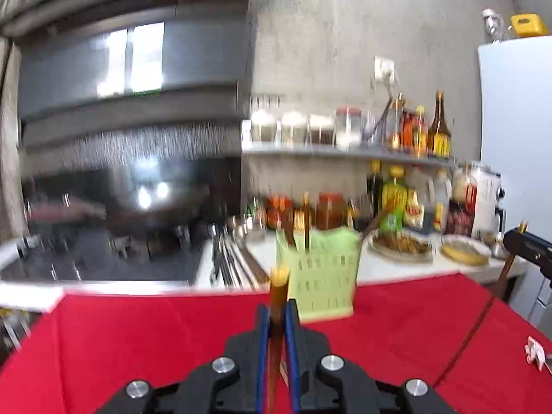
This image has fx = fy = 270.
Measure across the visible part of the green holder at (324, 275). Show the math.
Actual span ~ 16.1 cm
Edge pixels: (317, 231), (321, 319)
Span in pixels = sqrt((321 - 317)**2 + (319 - 231)**2) = 88 px
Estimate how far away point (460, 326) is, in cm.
41.1
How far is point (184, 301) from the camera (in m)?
0.50
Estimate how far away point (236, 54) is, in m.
0.69
